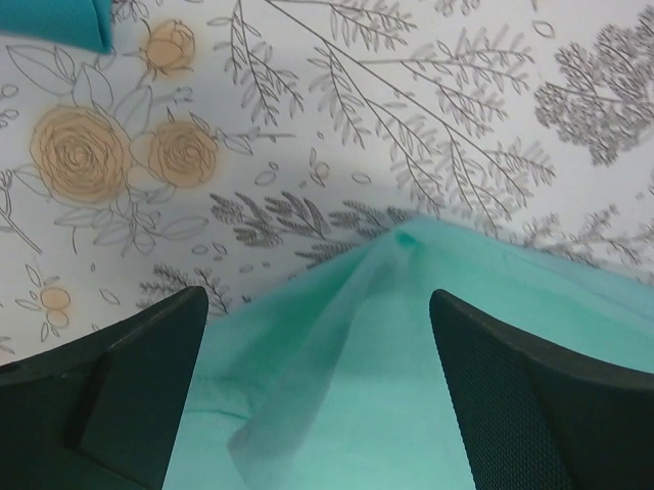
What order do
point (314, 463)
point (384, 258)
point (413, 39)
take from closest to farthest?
1. point (413, 39)
2. point (384, 258)
3. point (314, 463)

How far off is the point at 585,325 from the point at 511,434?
5.27 inches

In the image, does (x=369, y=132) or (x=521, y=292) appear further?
(x=521, y=292)

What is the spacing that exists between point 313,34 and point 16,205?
0.456 feet

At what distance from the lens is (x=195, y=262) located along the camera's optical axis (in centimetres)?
17.4

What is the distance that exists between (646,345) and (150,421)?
0.22m

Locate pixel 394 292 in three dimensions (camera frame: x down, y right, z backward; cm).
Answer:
(2.0, 3.4, -17.9)

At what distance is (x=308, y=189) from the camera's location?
0.545 ft

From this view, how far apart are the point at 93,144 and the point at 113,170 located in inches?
0.49

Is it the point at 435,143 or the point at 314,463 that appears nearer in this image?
the point at 435,143

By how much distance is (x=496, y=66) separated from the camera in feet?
0.51

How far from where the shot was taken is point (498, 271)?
175 millimetres

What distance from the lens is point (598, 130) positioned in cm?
16.3

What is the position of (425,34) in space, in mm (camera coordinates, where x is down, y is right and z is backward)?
(-82, 41, -151)

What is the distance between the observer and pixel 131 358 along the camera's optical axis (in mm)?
92

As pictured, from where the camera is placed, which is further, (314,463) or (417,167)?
(314,463)

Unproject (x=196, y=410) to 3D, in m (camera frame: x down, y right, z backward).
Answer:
(0.079, -0.059, -0.194)

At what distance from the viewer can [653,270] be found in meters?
0.18

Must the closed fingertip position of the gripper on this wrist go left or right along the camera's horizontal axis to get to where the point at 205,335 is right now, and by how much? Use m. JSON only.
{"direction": "left", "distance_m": 0.050}

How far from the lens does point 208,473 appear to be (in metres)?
0.21

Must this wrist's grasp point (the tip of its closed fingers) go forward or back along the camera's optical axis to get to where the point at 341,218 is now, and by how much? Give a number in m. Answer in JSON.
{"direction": "forward", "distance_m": 0.021}

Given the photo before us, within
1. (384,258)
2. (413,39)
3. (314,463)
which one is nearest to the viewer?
(413,39)

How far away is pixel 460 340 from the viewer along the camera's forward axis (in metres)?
0.12

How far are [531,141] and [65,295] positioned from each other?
0.21m

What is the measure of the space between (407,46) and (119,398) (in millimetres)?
149

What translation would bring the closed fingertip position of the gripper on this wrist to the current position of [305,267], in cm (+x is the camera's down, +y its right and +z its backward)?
(-1.0, -0.5, -2.7)

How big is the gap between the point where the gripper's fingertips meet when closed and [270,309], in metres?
0.04
